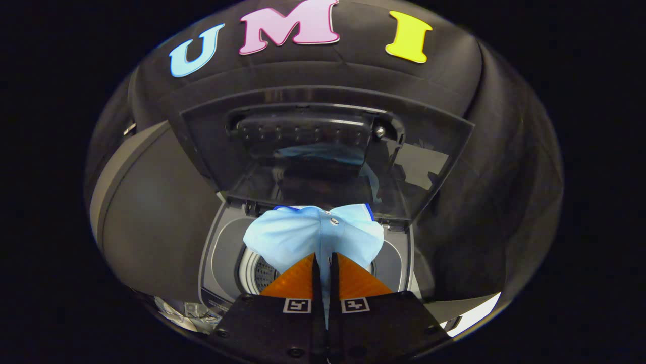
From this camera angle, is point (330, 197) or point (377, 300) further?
point (330, 197)

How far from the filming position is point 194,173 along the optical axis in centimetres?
25.7

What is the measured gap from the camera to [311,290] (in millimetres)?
84

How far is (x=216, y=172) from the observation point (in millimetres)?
249

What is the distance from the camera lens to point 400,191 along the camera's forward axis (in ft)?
0.709

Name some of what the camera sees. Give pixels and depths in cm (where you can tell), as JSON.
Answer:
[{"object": "lid", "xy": [323, 152]}, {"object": "washing machine", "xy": [221, 253], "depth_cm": 24.8}, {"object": "light blue shirt", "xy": [313, 234]}]

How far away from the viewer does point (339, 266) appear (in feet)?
0.376

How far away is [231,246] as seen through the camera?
273 millimetres

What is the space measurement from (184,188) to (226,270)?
0.654 feet

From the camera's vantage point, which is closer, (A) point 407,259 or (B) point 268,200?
(A) point 407,259

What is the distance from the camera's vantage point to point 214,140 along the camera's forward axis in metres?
0.190

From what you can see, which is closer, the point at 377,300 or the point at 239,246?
the point at 377,300

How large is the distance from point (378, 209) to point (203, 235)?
35.8 centimetres

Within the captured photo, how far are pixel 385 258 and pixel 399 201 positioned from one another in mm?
122

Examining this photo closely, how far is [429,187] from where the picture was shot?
20.0 centimetres

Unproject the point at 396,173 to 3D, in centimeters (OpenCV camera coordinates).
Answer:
(8.8, -2.3, 19.2)

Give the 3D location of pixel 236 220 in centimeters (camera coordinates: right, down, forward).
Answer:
(-17.3, 6.9, 28.1)

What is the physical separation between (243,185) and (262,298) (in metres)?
0.236
